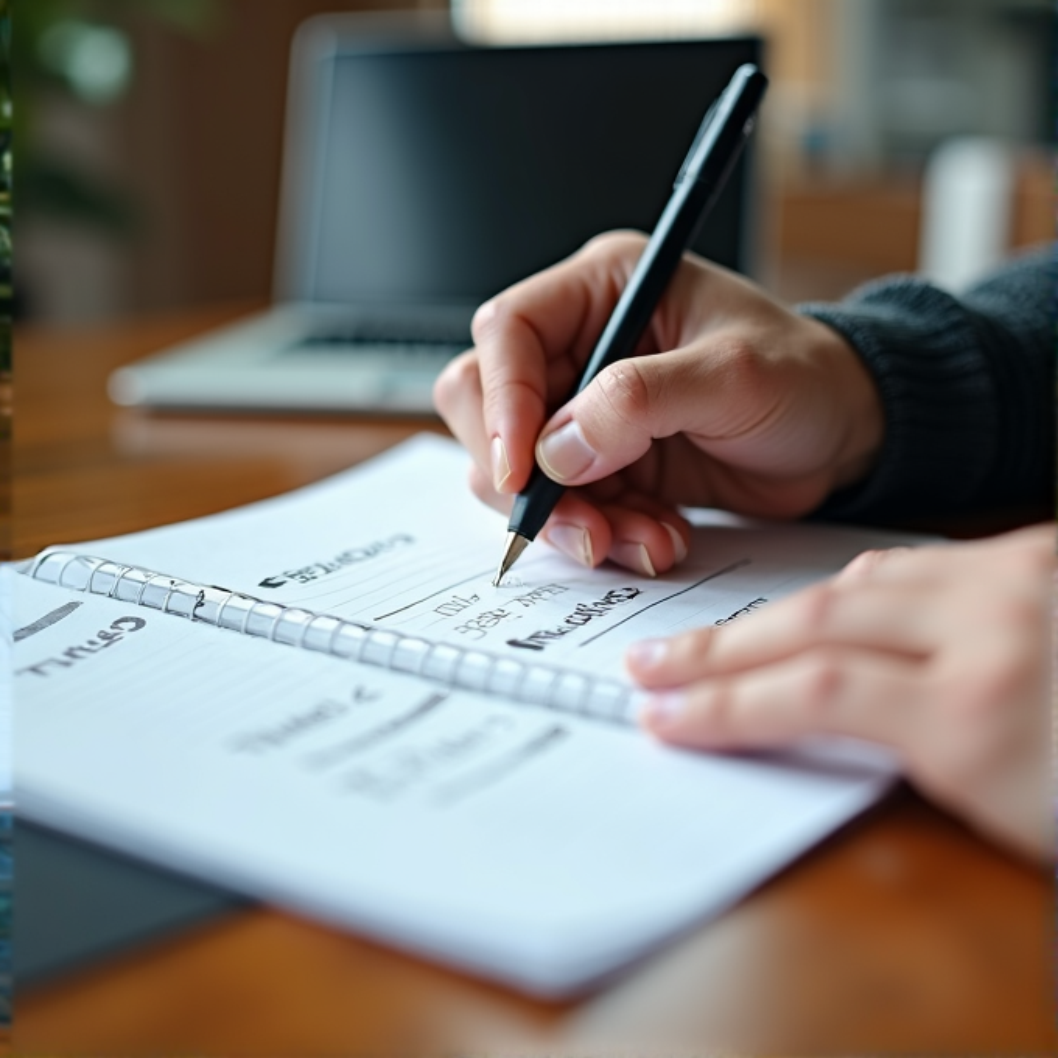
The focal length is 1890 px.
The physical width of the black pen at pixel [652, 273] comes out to 0.9cm.
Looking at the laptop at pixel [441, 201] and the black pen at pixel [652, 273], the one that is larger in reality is the laptop.
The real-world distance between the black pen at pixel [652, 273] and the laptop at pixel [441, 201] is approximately 36.7cm.
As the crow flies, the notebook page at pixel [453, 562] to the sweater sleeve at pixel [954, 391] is 15.8cm.
